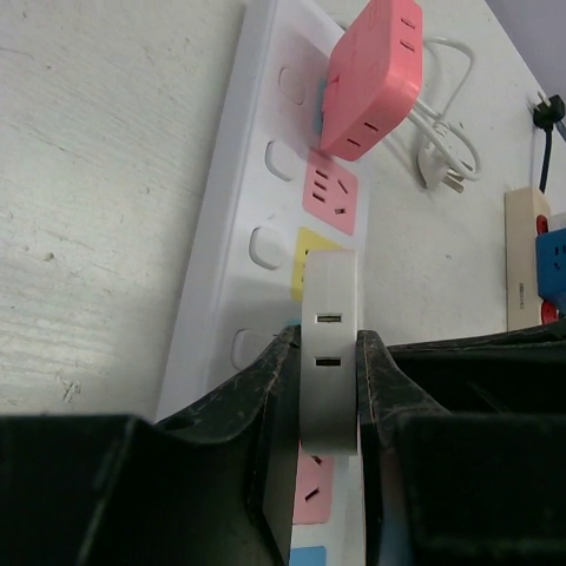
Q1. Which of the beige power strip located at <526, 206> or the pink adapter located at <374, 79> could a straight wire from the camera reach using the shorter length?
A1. The pink adapter.

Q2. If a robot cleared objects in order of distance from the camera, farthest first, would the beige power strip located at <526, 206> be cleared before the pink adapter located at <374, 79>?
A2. Yes.

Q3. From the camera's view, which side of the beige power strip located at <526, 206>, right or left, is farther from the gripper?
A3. Right.

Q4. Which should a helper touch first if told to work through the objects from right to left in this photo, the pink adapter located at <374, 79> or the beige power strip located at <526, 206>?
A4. The beige power strip.

